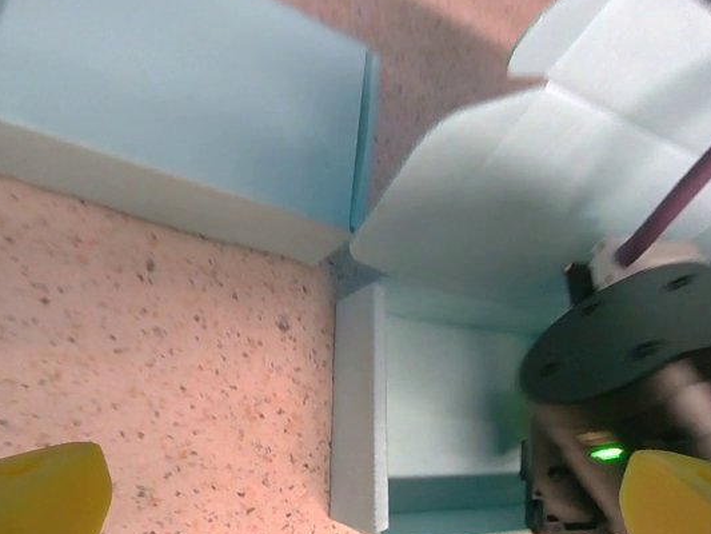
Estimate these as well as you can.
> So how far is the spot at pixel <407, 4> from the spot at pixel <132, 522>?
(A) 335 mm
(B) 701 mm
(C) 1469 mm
(A) 335 mm
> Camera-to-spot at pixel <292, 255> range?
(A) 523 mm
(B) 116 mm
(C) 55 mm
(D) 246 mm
(D) 246 mm
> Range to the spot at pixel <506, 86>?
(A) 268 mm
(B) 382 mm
(B) 382 mm
